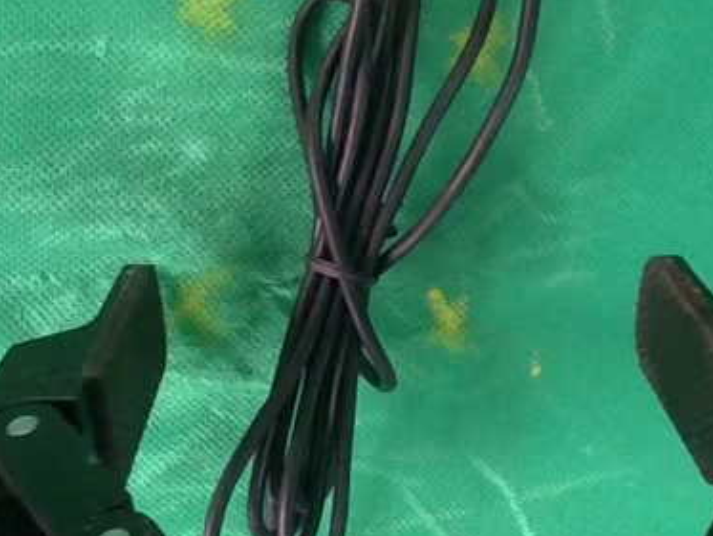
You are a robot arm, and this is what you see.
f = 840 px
[request] Which of these two is further from the camera: pixel column 27, row 376, pixel column 337, row 186?
1. pixel column 337, row 186 2. pixel column 27, row 376
[reply] 1
[request] Ranking pixel column 547, row 312 and pixel column 130, row 293 by distance from the camera, which comes out farther?
1. pixel column 130, row 293 2. pixel column 547, row 312
[reply] 2
[request] What's the depth to pixel column 450, row 0?
1. 54mm 2. 95mm 3. 31mm 4. 167mm
[reply] 4
[request] Not the pixel distance, the real one: how far is pixel column 501, row 387 from pixel column 547, row 312? A rough figure will do.
[reply] 20mm
[request] Could you estimate how far pixel column 501, row 387 is from the camera?
1. 455mm 2. 190mm 3. 294mm 4. 123mm
[reply] 2
